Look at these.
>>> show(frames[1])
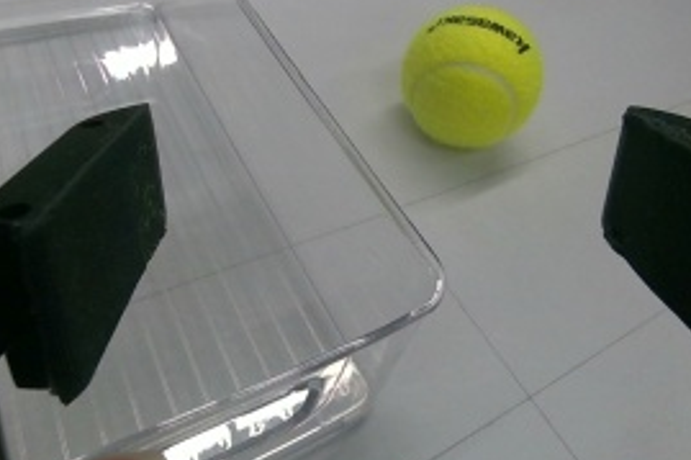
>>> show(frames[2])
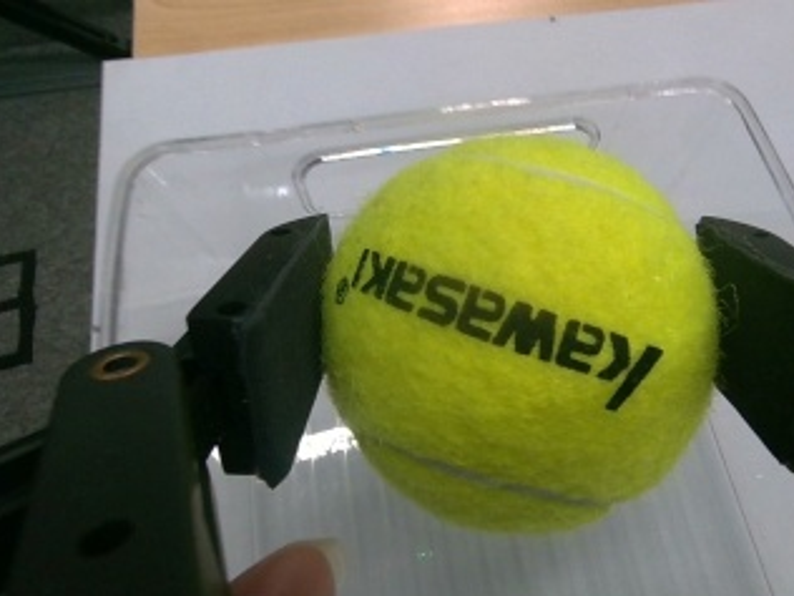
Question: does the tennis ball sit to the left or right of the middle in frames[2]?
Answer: right

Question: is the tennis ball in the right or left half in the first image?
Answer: right

